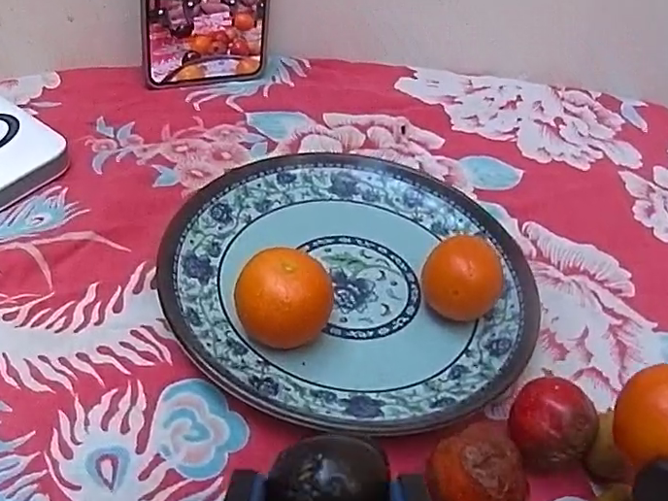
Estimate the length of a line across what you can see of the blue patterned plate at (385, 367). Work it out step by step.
True span ≈ 14.7 cm
Edges: (157, 279), (538, 308)
Span in pixels = √((538 − 157)² + (308 − 279)²) = 382 px
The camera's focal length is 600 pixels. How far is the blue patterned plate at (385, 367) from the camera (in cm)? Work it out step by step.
Distance = focal length × true span ÷ span in pixels = 600 × 14.7 ÷ 382 = 23.1 cm
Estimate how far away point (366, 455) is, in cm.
12.3
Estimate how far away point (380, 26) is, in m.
0.351
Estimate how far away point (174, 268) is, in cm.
21.9
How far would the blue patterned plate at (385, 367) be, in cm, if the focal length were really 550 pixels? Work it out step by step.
Distance = focal length × true span ÷ span in pixels = 550 × 14.7 ÷ 382 = 21.2 cm
